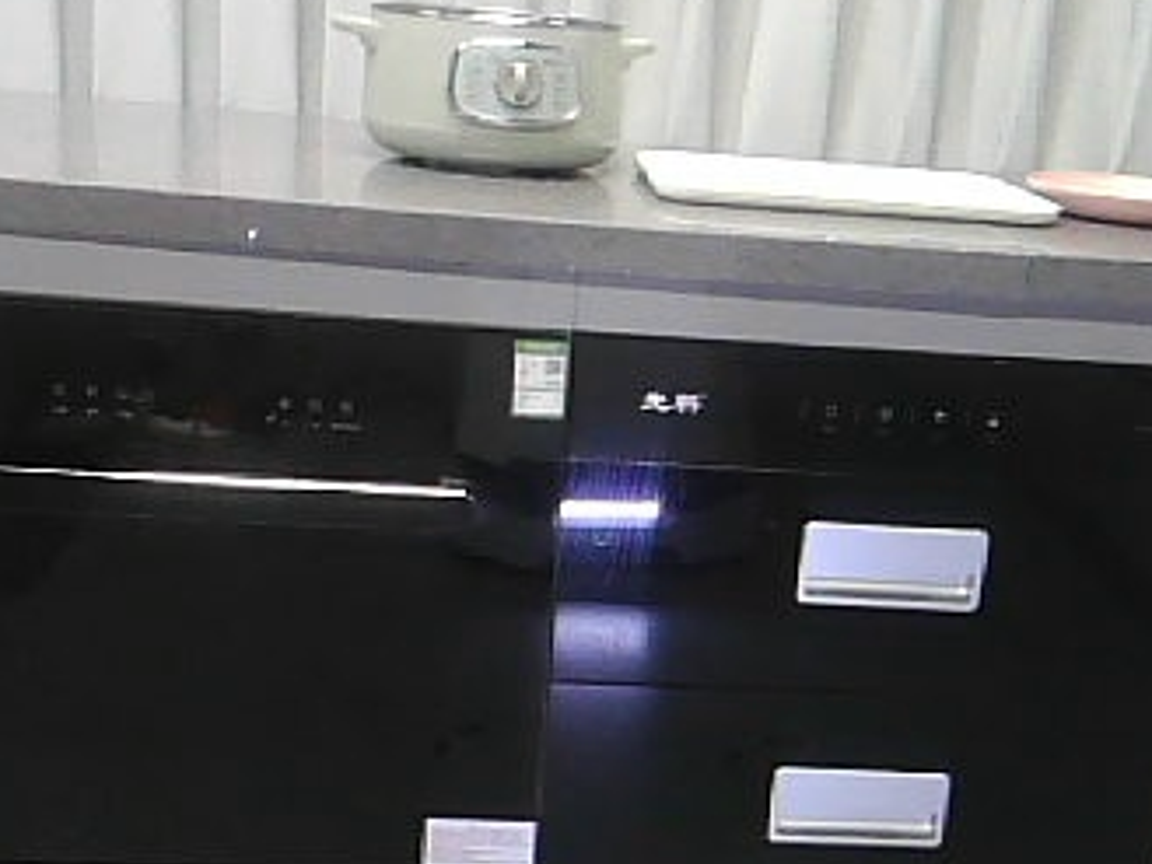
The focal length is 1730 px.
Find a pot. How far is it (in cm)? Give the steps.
Pixel: (470, 85)
Opposite edges: (366, 82), (621, 96)
Size in the image = sqrt((621 - 366)^2 + (96 - 82)^2) = 255 px
True size: about 23.6 cm
Depth = focal length * true size / size in the image = 1730 * 23.6 / 255 = 160.1 cm
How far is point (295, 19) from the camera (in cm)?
192.9
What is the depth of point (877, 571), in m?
1.517
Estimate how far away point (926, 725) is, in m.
1.580
